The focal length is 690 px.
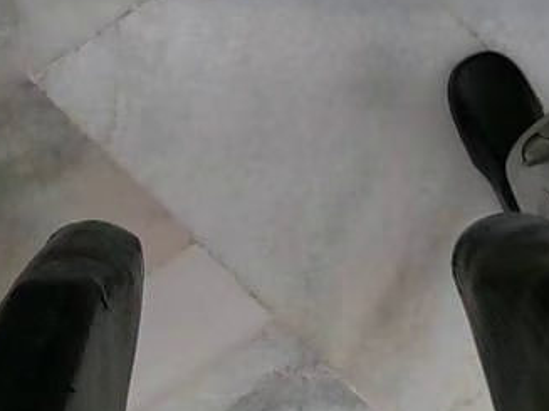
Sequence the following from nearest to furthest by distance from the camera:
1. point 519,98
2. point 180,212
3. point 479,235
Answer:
point 479,235 → point 519,98 → point 180,212

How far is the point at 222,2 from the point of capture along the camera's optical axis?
62.4 centimetres

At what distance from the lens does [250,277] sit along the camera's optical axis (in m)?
0.683

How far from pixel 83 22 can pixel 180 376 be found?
0.373 metres

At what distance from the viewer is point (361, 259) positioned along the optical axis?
663mm

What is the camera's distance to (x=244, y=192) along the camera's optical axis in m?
0.664

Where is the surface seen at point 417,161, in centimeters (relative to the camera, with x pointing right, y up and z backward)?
(13.2, 4.0, -63.6)

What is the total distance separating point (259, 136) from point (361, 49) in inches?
4.88

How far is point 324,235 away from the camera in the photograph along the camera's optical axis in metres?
0.663

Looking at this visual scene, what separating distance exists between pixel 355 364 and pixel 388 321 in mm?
58

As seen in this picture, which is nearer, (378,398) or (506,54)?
(506,54)

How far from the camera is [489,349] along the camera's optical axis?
92 millimetres

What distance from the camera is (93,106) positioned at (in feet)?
2.175

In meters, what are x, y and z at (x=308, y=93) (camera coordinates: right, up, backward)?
(0.031, 0.104, -0.634)

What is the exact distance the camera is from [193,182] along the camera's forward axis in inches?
26.30

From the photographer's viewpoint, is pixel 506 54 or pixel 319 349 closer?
pixel 506 54

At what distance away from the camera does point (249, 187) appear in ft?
2.173

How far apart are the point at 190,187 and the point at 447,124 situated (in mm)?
250

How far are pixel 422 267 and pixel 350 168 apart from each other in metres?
0.118

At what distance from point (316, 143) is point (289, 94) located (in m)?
0.052

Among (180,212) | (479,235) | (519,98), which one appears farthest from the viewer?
(180,212)

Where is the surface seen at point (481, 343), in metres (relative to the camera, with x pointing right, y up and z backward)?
(0.028, -0.019, -0.095)
